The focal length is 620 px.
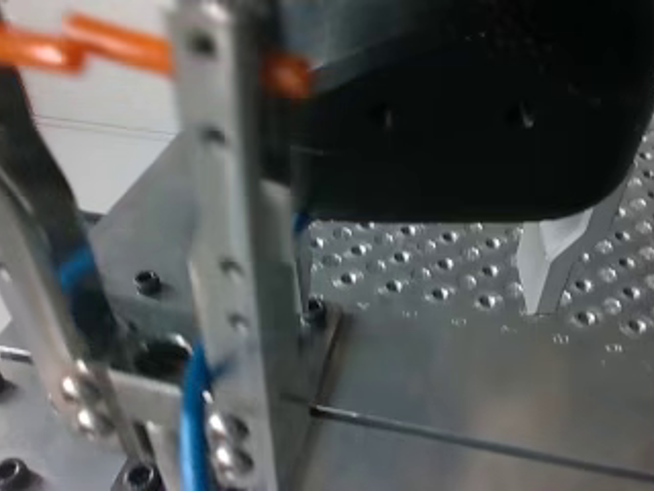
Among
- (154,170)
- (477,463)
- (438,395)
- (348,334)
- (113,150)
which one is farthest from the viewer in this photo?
(113,150)

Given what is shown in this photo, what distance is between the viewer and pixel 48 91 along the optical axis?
1710 millimetres

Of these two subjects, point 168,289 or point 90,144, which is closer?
point 168,289

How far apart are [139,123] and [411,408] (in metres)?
1.612

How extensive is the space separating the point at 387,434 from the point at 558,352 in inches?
3.05

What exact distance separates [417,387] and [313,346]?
0.138 feet

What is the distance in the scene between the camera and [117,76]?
5.304 feet

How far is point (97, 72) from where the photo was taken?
1628mm

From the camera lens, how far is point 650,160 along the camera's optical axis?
342mm

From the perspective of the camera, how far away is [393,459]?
201 mm

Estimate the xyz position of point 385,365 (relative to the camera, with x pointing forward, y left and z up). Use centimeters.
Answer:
(23.2, -2.2, -4.5)

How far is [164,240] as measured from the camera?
29.2cm

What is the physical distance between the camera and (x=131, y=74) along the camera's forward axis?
1.602 metres

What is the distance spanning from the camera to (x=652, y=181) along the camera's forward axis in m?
0.326

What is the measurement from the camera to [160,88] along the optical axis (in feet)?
5.269

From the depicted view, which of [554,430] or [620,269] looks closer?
[554,430]

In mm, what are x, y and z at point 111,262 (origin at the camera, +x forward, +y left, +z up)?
(280, 94, -8)

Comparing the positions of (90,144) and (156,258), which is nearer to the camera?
(156,258)

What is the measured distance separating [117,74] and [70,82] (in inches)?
5.88

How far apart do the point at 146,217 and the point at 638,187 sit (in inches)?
9.97

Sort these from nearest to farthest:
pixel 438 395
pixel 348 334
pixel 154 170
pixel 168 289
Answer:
1. pixel 438 395
2. pixel 348 334
3. pixel 168 289
4. pixel 154 170

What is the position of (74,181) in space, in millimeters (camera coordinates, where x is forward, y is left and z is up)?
(1562, 610, 155)

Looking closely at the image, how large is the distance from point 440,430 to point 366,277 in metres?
0.081
